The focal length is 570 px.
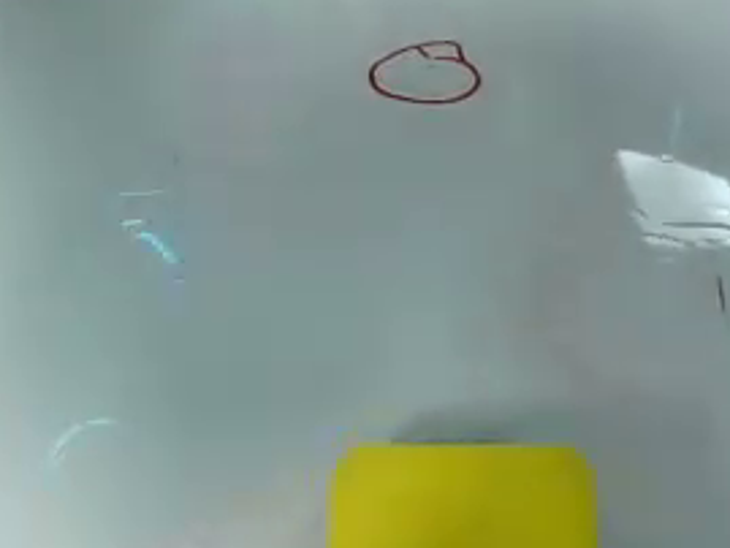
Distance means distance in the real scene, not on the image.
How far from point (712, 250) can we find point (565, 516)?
100 mm

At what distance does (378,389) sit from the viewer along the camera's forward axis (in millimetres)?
133

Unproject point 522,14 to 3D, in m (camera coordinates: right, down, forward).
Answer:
(0.051, -0.097, 0.189)

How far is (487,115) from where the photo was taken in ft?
0.55

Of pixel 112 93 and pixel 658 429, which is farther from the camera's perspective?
pixel 112 93

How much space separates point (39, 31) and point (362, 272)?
20.7 centimetres

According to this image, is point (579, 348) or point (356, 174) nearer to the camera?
point (579, 348)

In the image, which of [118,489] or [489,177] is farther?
[489,177]

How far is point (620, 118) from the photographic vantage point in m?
0.17

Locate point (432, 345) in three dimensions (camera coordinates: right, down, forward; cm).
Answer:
(1.6, 1.7, 13.6)

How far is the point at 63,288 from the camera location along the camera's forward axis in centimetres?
15.4

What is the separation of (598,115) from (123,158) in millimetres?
149

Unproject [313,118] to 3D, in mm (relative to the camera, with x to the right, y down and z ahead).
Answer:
(-17, -48, 171)

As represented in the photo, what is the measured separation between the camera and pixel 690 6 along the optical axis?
19.4cm

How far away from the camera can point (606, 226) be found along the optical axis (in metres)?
0.15

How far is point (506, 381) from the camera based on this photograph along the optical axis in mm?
131

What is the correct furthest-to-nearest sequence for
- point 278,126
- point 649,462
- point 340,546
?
point 278,126, point 649,462, point 340,546

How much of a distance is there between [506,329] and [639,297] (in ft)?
0.12

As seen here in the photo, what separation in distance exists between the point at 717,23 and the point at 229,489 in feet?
0.80

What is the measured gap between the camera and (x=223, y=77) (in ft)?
0.60

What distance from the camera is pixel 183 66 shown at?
18.9cm

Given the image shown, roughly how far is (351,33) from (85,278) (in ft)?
0.38

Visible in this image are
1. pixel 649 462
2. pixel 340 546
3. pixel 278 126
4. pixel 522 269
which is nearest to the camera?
pixel 340 546
